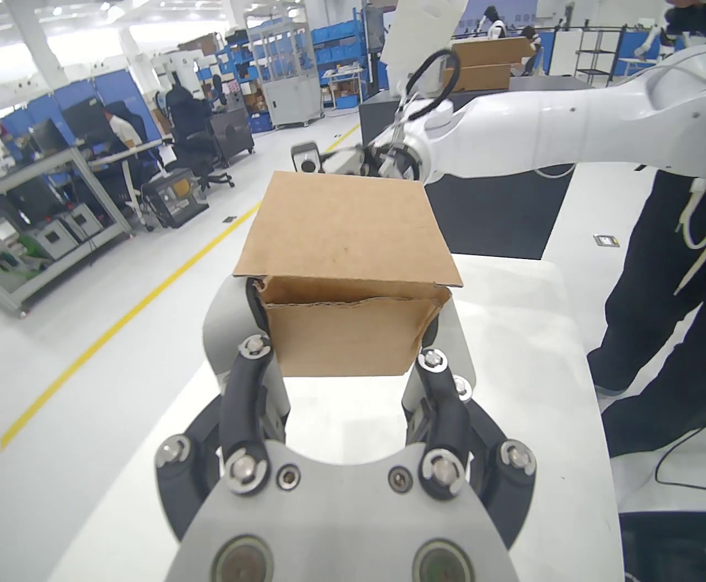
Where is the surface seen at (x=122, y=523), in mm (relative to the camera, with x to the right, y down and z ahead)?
(-281, 290, 299)

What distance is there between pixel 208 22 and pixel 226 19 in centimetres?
40.8

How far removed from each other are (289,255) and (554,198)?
46.00 inches

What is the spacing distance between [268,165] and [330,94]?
343.7 centimetres

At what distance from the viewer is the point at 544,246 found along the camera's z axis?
103.7 centimetres

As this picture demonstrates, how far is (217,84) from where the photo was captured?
3.694 metres

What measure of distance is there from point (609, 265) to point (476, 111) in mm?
1709

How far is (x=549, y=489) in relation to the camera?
264mm

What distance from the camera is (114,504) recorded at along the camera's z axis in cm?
31.5

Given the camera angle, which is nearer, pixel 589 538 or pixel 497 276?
pixel 589 538

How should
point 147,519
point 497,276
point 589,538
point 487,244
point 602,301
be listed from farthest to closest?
point 602,301, point 487,244, point 497,276, point 147,519, point 589,538

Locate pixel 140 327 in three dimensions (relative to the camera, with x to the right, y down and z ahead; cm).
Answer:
(-125.9, 20.5, 158.1)

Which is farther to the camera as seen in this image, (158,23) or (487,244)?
(158,23)

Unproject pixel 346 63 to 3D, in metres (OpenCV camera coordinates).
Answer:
(0.048, -5.061, 5.536)

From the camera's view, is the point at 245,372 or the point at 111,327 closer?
the point at 245,372

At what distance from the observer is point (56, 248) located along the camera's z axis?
2.053 m

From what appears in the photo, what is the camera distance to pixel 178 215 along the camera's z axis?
8.516 feet

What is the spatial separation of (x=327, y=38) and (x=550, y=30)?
13.885 ft

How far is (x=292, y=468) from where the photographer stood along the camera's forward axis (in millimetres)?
62

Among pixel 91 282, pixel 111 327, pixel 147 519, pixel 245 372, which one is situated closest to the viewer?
pixel 245 372

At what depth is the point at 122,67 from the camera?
4272mm

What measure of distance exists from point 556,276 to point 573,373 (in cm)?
21.0

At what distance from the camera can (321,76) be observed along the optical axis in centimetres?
561.9
